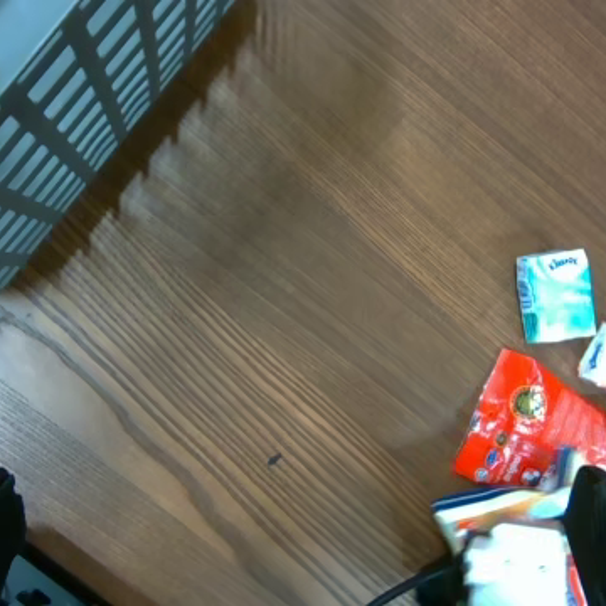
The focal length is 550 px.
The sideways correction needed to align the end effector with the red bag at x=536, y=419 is twenty-one centimetres to the right.
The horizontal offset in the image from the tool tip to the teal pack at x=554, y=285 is twenty-one centimetres to the right.
